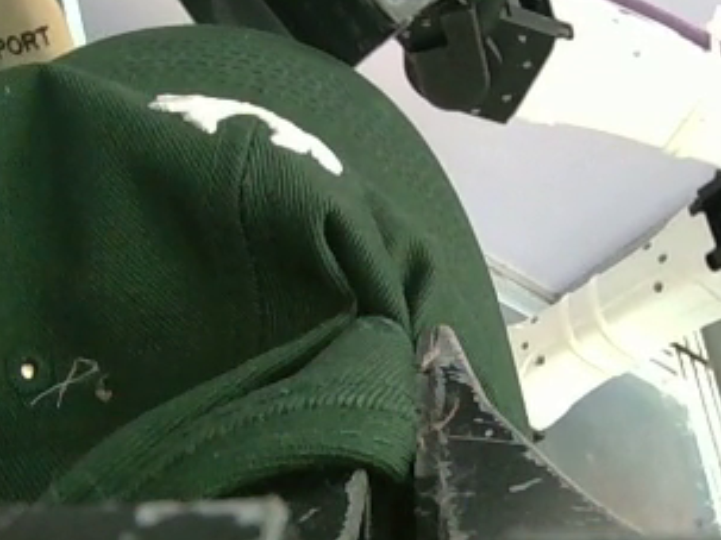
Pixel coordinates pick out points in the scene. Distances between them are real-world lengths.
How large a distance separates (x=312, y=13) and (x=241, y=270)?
177mm

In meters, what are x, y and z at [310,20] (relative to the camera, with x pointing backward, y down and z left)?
(-0.318, -0.086, 0.017)

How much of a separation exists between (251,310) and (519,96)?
0.30 meters

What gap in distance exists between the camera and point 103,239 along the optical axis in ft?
0.56

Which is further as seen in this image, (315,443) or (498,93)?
(498,93)

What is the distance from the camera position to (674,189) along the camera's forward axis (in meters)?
0.97

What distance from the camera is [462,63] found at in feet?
1.33

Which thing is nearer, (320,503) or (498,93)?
(320,503)

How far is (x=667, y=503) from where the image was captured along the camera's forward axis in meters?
1.01

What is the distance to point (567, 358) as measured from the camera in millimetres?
616

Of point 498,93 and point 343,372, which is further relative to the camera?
point 498,93

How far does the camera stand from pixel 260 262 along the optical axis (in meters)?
0.16

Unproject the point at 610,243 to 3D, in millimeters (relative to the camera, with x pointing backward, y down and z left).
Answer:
(-1033, -30, -281)

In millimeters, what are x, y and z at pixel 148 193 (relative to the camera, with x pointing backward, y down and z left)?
(-168, -14, 38)

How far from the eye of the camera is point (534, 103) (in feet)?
1.44

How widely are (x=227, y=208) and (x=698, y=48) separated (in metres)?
0.36

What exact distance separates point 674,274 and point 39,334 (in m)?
0.47

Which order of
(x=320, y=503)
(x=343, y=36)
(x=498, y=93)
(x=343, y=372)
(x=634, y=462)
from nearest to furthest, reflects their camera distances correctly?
1. (x=320, y=503)
2. (x=343, y=372)
3. (x=343, y=36)
4. (x=498, y=93)
5. (x=634, y=462)

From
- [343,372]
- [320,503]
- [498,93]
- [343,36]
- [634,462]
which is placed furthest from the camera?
[634,462]

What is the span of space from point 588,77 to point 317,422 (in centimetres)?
36.5

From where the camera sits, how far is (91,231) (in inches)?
6.72

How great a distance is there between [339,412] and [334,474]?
1.7 centimetres

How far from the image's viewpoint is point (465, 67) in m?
0.41
